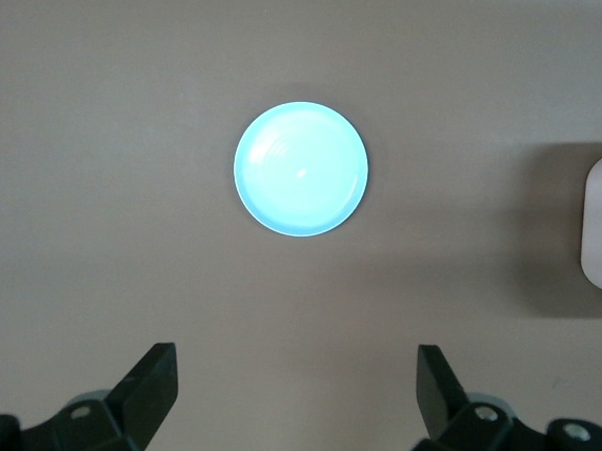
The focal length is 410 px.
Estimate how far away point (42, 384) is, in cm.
61.9
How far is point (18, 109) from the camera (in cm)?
57.8
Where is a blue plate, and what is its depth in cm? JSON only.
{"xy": [301, 161], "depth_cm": 57.7}
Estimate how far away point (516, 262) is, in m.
0.59
